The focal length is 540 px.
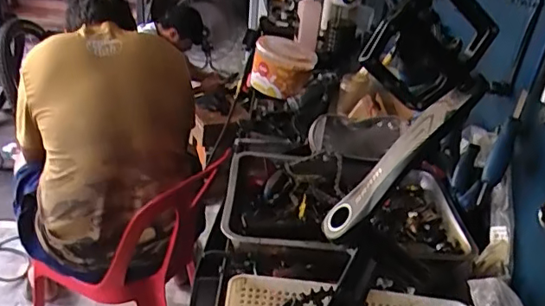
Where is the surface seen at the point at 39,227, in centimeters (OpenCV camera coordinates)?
(-58.1, 18.7, 133.7)

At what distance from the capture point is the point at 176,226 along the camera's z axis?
1357 millimetres

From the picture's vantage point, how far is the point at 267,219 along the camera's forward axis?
34.99 inches

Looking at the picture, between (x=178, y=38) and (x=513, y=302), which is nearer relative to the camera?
(x=513, y=302)

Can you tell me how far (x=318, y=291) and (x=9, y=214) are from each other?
1896 mm

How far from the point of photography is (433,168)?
107.9cm

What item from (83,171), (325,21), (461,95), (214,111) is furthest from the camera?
(214,111)

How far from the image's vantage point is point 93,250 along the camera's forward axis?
1.317 m

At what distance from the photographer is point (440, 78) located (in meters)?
0.480

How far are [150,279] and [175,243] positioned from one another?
0.394 feet

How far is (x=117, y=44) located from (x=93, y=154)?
32.0 centimetres

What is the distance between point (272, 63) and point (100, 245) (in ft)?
2.122

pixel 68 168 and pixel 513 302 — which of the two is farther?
pixel 68 168

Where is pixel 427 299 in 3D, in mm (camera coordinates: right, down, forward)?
(210, 199, 727)

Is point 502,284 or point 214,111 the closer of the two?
point 502,284

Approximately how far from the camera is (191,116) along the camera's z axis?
60.78 inches

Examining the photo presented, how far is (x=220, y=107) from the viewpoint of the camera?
231.6 cm

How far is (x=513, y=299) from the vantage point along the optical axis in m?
0.677

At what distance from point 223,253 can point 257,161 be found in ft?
0.736

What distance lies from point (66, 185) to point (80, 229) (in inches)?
4.52

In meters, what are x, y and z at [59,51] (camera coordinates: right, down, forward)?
(-0.553, -0.264, 1.391)

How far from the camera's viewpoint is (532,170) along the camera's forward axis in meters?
0.762

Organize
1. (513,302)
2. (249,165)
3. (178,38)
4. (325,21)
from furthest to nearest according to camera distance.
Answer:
(178,38) → (325,21) → (249,165) → (513,302)
